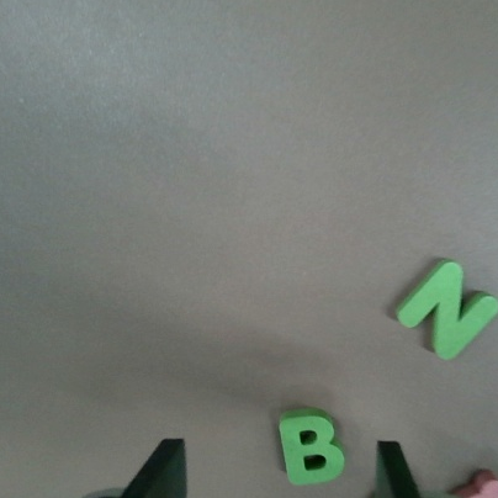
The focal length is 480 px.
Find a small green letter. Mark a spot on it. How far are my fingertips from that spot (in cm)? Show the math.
Where the fingertips would meet: pixel (279, 479), depth ≈ 16.4 cm
Small green letter: pixel (312, 450), depth ≈ 20.1 cm
Ahead = object depth - fingertip depth = 20.1 - 16.4 = 3.7 cm
Right of the fingertips ≈ 1.2 cm
Down from the fingertips ≈ 0.2 cm
Distance = √(ahead² + right² + down²) = √(3.7² + 1.2² + 0.2²) = 3.9 cm
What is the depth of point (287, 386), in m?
0.20
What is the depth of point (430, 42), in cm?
17.5
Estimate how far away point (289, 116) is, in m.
0.18
